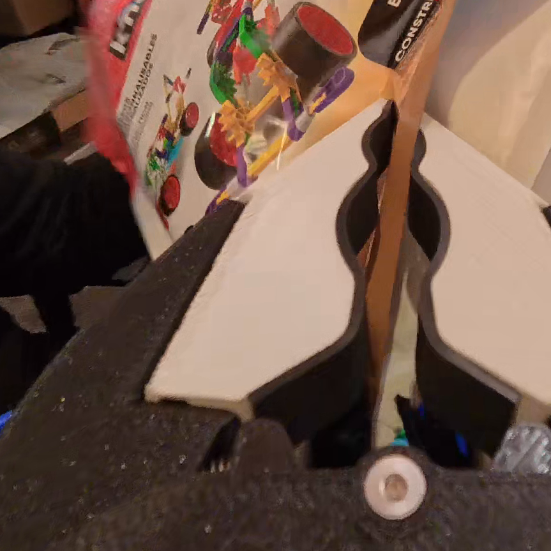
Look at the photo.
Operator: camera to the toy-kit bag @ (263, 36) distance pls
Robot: 159 millimetres
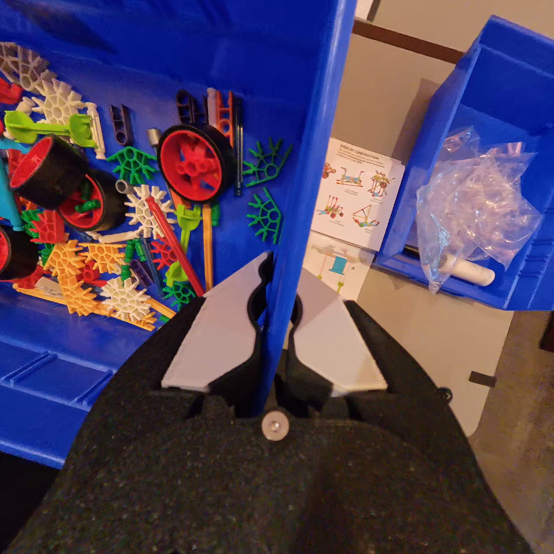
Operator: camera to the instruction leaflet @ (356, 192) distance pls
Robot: 356 millimetres
